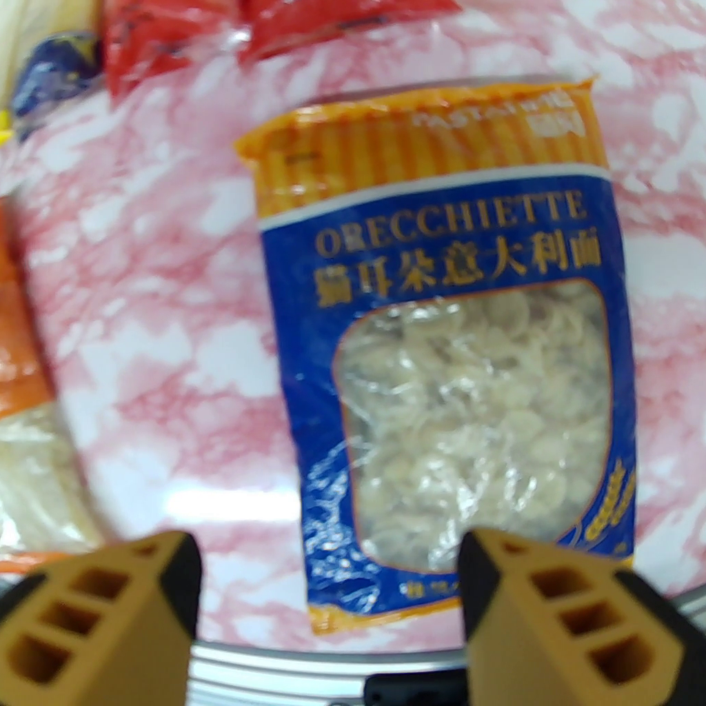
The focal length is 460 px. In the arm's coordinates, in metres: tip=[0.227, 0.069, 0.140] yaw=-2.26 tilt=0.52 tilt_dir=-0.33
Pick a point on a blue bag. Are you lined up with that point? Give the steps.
Blue bag: pixel (454, 331)
Going straight down, the gripper lands at: (384, 446)
Gap right in the image ~ 0.029 m
Gap up in the image ~ 0.050 m
Image right, in the arm's axes = (cos(yaw), sin(yaw)) = (cos(-2.26), sin(-2.26)) = (-0.636, -0.772)
Image up, in the arm's axes = (-sin(yaw), cos(yaw)) = (0.772, -0.636)
Move = gap right * image right + gap up * image up = 0.029 * (-0.636, -0.772) + 0.050 * (0.772, -0.636) = (0.020, -0.054) m
Goal = tip + move = (0.227, 0.069) + (0.020, -0.054) = (0.247, 0.015) m
Distance to move = sqrt(0.020**2 + (-0.054)**2) = 0.058 m
Lined up (within 0.02 m)? 0.058 >= 0.02, so no
